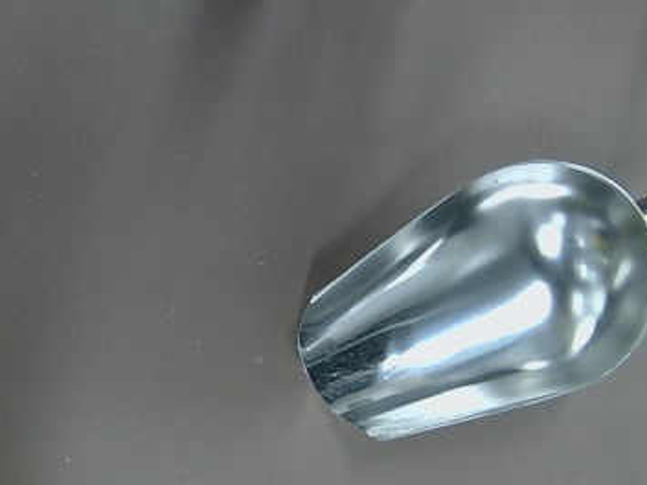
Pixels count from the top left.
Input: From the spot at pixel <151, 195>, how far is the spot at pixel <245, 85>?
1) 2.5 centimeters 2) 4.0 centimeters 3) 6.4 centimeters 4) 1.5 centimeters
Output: 3)
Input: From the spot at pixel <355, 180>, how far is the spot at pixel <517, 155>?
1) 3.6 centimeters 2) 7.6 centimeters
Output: 2)
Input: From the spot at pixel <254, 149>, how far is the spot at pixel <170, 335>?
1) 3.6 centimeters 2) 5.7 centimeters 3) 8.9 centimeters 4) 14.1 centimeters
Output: 3)
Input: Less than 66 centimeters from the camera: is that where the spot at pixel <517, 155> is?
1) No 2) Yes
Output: 2)
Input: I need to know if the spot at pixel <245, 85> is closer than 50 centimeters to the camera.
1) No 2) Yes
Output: 2)
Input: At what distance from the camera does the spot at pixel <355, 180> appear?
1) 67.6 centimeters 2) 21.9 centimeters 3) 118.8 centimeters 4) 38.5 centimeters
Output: 4)
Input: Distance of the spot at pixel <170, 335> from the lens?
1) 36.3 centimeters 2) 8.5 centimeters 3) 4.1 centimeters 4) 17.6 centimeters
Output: 1)
